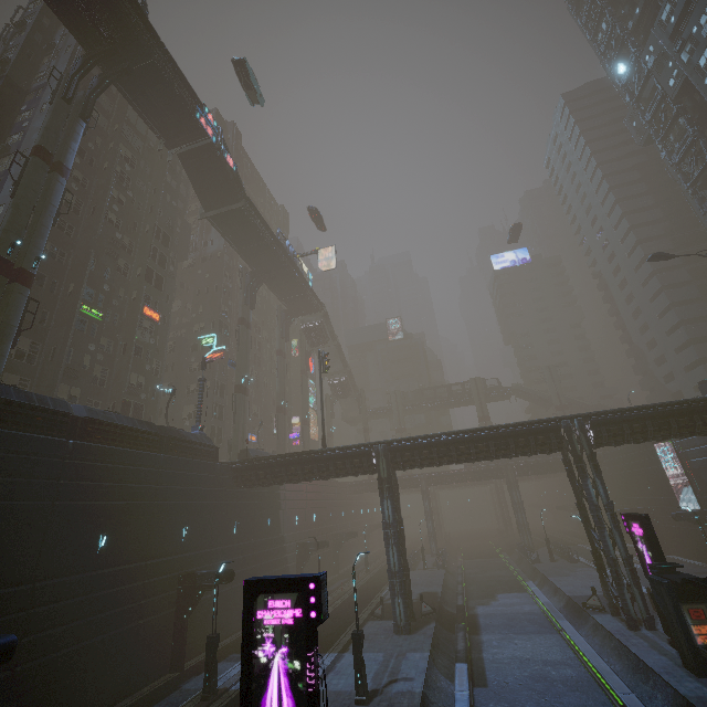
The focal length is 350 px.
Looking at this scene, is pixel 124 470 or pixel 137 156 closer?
pixel 124 470

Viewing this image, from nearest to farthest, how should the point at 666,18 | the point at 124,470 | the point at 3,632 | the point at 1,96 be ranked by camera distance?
the point at 3,632 < the point at 124,470 < the point at 1,96 < the point at 666,18

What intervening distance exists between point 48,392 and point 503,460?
56271 millimetres

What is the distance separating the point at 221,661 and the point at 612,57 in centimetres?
8347

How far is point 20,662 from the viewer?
13906mm

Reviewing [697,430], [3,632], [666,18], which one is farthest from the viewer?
[666,18]

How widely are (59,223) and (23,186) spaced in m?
10.9

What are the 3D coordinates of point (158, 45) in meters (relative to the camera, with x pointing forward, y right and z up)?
(27.61, -15.23, 24.03)

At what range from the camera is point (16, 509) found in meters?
14.7

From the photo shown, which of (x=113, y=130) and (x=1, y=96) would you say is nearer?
(x=1, y=96)

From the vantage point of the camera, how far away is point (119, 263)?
36.6 meters

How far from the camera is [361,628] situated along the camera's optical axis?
2484 cm

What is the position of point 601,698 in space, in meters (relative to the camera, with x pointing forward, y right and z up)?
(15.88, 11.14, -15.50)

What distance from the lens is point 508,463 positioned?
179ft

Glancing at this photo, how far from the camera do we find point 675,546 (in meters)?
38.4

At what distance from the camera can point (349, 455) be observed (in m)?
27.3

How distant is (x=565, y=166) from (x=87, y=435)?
95218 millimetres

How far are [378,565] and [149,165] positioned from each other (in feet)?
203

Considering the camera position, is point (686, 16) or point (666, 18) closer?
point (686, 16)

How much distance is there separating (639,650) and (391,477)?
1538cm

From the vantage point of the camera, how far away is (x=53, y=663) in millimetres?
14930

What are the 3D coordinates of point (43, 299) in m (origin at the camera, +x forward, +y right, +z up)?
(28.44, -24.93, 4.31)

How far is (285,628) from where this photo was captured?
30.4ft
